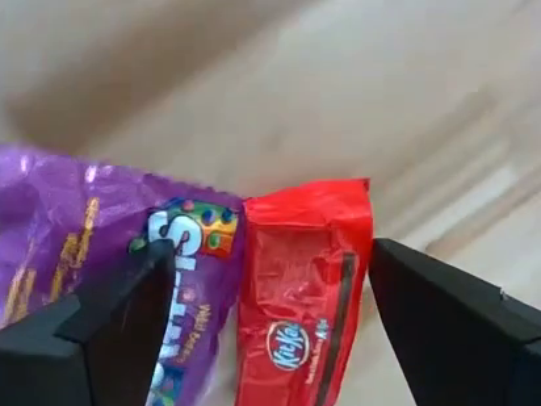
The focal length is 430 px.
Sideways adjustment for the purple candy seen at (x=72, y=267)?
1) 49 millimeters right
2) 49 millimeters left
2

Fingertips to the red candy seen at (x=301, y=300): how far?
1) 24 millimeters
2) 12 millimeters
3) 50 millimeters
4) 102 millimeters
2

